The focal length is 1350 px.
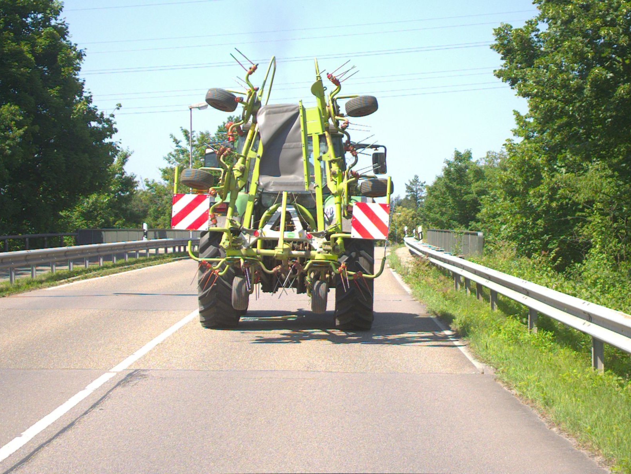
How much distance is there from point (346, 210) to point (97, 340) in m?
3.51

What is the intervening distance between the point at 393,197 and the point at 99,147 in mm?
35605

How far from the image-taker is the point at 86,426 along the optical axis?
9.75 meters

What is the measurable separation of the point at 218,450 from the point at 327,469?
0.91 meters

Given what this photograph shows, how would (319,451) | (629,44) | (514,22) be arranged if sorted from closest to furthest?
(319,451)
(629,44)
(514,22)

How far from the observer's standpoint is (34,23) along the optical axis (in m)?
48.7

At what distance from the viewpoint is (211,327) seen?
17.4m

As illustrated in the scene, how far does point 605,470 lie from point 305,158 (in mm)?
7435

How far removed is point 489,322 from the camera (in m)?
18.5

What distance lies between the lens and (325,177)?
625 inches

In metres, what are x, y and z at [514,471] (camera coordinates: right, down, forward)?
(1.22, 1.43, 8.29)

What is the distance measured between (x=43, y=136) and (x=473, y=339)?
31773 millimetres

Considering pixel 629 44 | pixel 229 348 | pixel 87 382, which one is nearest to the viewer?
pixel 87 382

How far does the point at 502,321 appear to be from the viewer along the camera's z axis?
735 inches

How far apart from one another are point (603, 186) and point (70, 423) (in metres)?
22.7

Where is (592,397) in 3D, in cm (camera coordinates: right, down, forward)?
(224, 129, 1089)

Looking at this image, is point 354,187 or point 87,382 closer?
point 87,382

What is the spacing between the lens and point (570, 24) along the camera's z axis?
84.4 feet

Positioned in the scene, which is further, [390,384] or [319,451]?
[390,384]

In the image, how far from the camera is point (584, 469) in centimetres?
826

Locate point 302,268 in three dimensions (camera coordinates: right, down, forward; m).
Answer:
(-0.17, 0.41, 17.49)

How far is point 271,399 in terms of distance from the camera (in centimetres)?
1128

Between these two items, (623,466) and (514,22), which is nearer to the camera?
(623,466)
